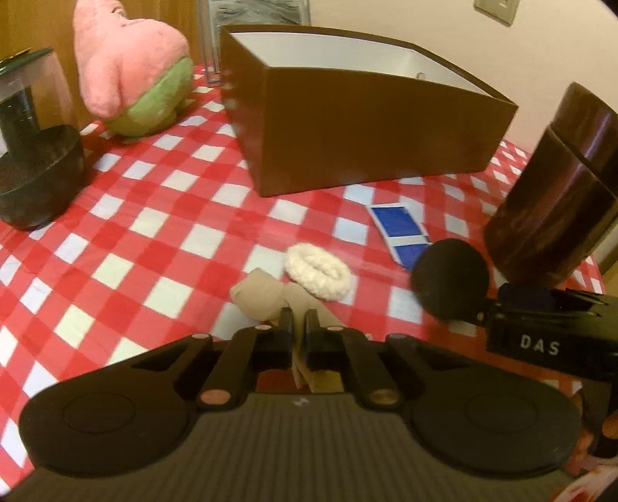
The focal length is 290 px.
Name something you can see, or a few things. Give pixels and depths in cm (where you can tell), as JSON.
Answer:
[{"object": "nubbly cream knitted ring", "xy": [319, 272]}, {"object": "fuzzy pink plush", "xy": [128, 66], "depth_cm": 21.7}]

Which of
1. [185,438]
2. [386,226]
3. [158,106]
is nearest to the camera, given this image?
[185,438]

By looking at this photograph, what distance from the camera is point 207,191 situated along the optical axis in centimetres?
25.0

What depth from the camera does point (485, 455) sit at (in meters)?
0.034

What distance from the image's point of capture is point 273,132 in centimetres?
20.2

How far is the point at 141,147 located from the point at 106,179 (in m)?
0.060

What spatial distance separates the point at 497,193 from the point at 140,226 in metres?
0.425

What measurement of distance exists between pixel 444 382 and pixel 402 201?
239 millimetres

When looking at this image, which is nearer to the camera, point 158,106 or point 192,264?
point 192,264

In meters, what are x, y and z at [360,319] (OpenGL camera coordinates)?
(0.041, -0.051, -0.191)

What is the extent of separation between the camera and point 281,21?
0.404 m

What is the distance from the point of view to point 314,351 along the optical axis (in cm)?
10.0

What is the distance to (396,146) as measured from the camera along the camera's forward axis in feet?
0.839

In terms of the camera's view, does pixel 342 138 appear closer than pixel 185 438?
No

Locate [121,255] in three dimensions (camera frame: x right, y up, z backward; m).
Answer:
(-0.139, -0.008, -0.195)

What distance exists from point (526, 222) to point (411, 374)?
0.720 feet

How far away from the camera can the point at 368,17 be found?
0.420 m

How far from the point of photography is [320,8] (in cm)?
43.2
